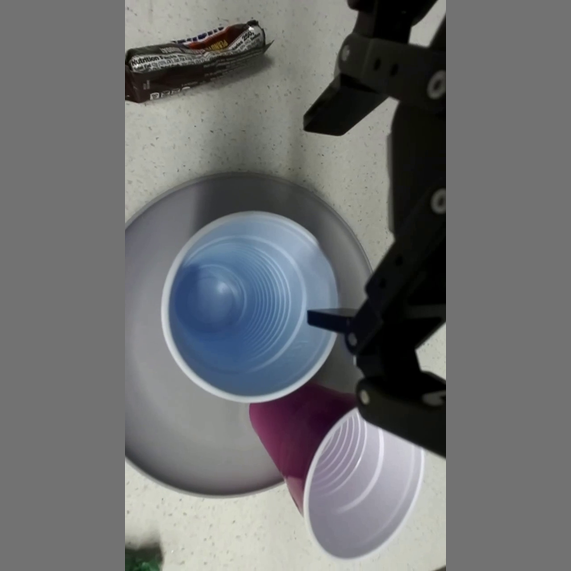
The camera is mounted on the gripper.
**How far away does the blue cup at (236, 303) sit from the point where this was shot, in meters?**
I'd say 0.275 m.

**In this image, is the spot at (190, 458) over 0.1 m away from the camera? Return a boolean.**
True

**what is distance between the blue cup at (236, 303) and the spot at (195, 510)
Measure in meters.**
Roughly 0.169 m in a straight line.

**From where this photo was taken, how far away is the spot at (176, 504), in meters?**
Looks like 0.255 m.

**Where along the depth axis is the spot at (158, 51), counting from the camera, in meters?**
It's about 0.230 m away.

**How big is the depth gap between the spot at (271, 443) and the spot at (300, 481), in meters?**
By about 0.051 m.

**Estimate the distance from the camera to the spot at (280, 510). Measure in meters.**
The depth is 0.297 m.

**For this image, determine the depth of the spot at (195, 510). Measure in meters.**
Estimated at 0.262 m.

